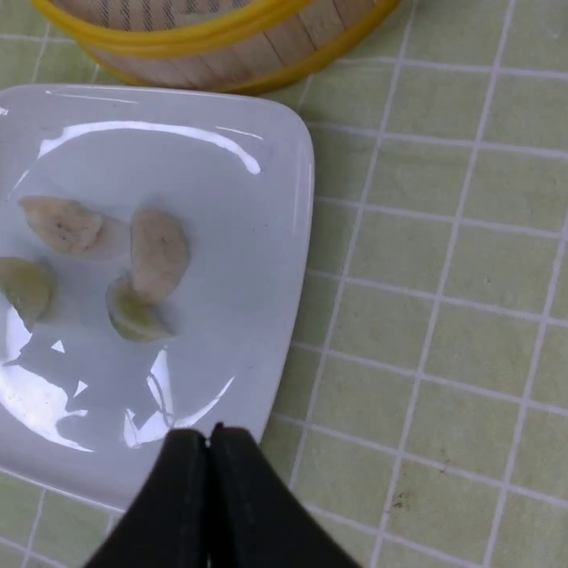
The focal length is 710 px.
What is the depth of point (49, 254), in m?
0.447
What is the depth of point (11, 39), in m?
0.498
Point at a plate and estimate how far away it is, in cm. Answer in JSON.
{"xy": [263, 197], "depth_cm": 39.4}
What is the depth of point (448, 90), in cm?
36.9
